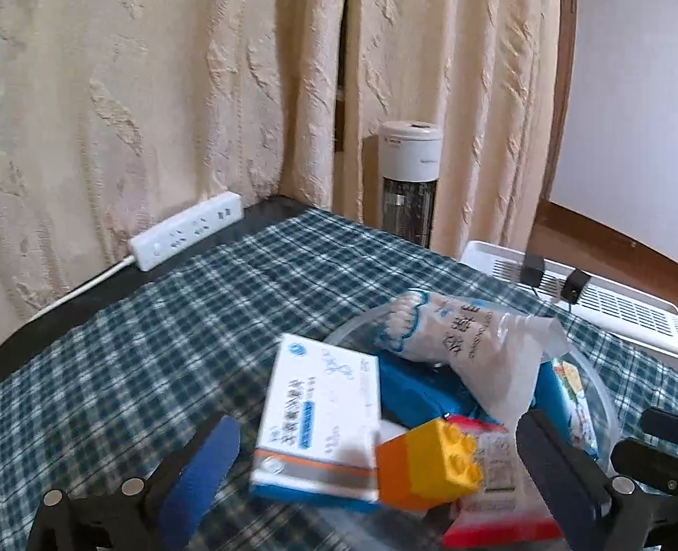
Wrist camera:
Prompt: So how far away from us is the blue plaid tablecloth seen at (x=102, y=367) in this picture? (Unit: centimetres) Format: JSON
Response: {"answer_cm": 27.7}

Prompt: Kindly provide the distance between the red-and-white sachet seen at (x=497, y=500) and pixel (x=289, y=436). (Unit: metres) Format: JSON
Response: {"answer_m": 0.107}

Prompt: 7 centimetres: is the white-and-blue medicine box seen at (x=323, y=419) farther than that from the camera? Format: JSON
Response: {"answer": true}

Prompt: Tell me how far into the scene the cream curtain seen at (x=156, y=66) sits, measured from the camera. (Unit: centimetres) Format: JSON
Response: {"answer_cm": 33.8}

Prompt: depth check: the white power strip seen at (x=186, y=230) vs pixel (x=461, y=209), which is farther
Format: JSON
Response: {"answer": "pixel (x=461, y=209)"}

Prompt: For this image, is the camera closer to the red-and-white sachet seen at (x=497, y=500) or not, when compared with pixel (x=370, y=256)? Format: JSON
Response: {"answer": true}

